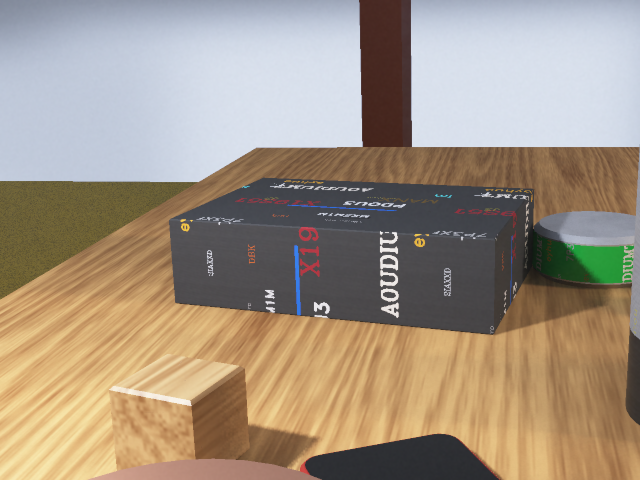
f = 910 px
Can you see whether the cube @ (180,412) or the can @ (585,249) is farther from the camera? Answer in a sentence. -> The more distant is the can.
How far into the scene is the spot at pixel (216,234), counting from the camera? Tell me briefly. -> Around 0.577 m.
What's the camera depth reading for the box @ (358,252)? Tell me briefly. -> Depth: 0.544 m.
